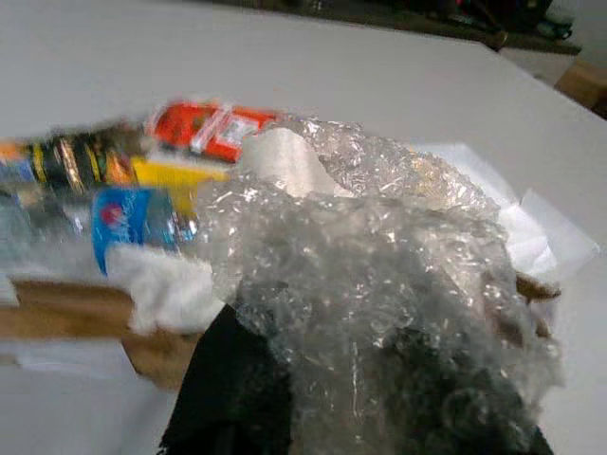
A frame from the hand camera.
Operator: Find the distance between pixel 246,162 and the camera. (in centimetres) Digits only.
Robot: 8.7
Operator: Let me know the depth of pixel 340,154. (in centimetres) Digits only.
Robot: 10.4
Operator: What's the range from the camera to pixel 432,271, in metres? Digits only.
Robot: 0.064
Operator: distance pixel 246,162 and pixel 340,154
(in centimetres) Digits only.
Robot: 2.9
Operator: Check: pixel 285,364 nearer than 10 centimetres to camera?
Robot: Yes.
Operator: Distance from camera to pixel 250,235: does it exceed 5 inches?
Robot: No.
